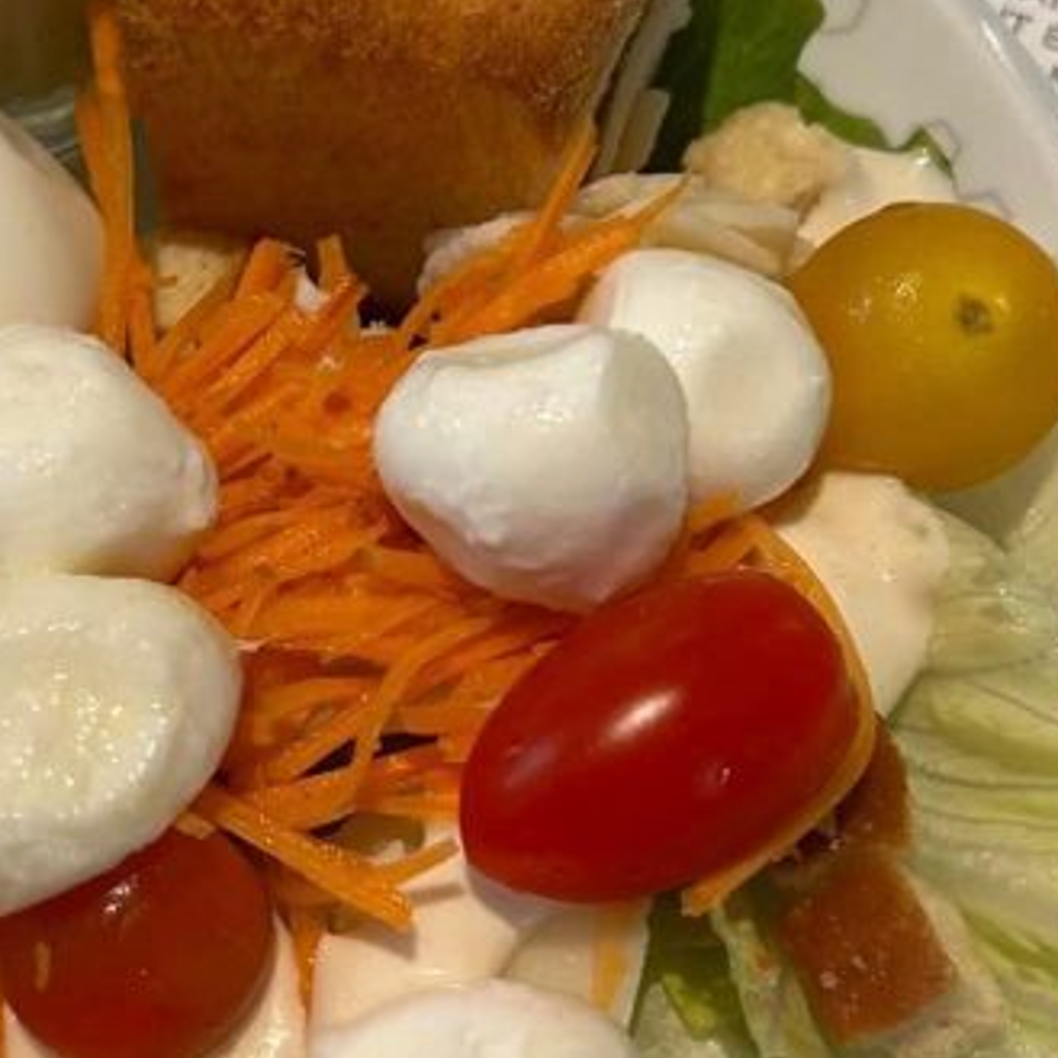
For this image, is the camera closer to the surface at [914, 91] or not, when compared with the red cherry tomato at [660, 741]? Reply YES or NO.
NO

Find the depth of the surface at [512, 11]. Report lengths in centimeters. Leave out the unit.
32.0

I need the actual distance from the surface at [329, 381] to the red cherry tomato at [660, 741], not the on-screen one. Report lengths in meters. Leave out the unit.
0.055

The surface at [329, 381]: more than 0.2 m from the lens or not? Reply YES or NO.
YES

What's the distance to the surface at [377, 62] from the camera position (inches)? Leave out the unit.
12.7

